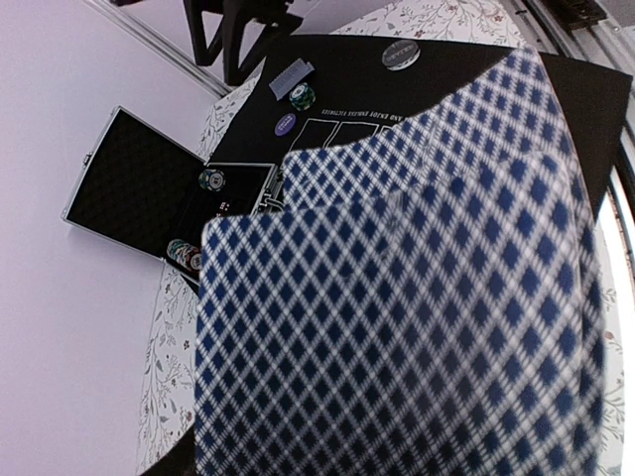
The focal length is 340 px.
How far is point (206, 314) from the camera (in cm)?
6.0
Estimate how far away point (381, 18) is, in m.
0.53
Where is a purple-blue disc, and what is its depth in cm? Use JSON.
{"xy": [285, 124], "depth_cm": 55.4}
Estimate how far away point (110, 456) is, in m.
0.45
